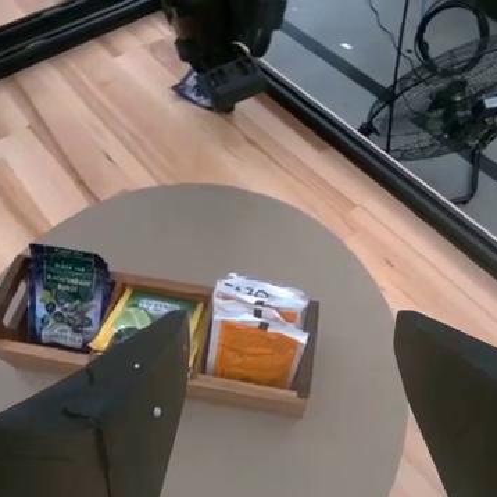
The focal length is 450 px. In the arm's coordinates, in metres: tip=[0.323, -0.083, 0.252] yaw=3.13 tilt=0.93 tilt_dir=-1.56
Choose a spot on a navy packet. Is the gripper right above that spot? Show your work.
Navy packet: pixel (64, 295)
Going straight down, the gripper lands at: (275, 471)
Offset right in the picture ≈ -0.166 m
Offset up in the picture ≈ 0.120 m
Picture right, in the arm's axes = (cos(yaw), sin(yaw)) = (cos(3.13), sin(3.13)) = (-1.000, 0.012)
Picture up, in the arm's axes = (-sin(yaw), cos(yaw)) = (-0.012, -1.000)
Move = offset right × picture right + offset up × picture up = -0.166 × (-1.000, 0.012) + 0.120 × (-0.012, -1.000) = (0.165, -0.122) m
Target = tip + move = (0.323, -0.083) + (0.165, -0.122) = (0.488, -0.205) m
Length of the move = √(0.165² + (-0.122)²) = 0.205 m
Lined up (within 0.02 m)? 0.205 ≥ 0.02, so no
